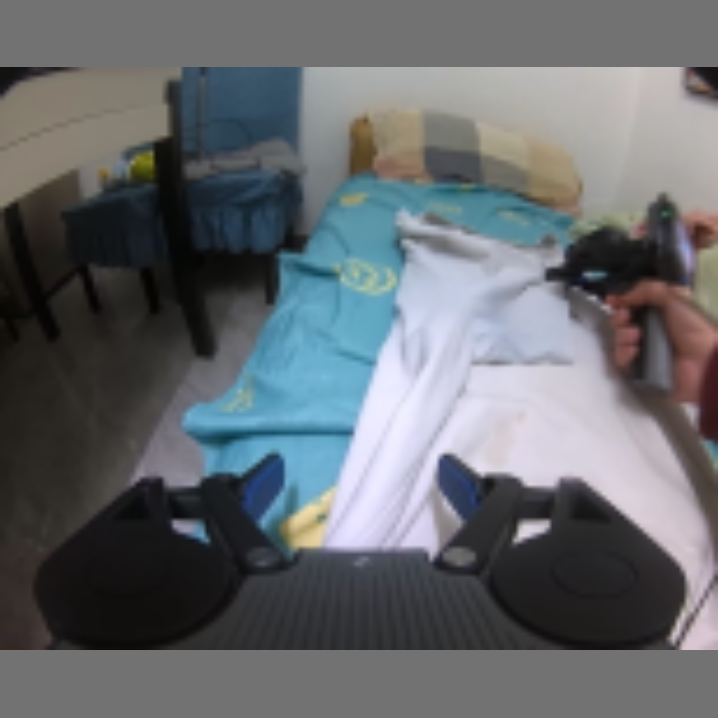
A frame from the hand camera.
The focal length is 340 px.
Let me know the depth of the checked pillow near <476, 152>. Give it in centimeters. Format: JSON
{"result_cm": 75.9}
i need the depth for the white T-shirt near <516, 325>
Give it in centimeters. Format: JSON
{"result_cm": 29.6}
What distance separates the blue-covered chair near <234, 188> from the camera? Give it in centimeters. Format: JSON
{"result_cm": 73.2}
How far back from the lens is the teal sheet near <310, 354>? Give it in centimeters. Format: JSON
{"result_cm": 28.3}
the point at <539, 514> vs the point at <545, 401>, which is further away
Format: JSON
{"result": "point at <545, 401>"}
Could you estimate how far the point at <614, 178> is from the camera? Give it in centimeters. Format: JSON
{"result_cm": 87.2}
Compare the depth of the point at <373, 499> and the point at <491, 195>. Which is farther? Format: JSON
{"result": "point at <491, 195>"}
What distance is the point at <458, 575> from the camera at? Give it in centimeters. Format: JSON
{"result_cm": 5.4}
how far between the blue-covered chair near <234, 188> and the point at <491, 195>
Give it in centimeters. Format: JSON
{"result_cm": 67.5}
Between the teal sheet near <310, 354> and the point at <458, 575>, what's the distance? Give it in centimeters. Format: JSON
{"result_cm": 24.4}
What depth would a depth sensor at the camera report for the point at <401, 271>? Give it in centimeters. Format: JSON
{"result_cm": 39.0}
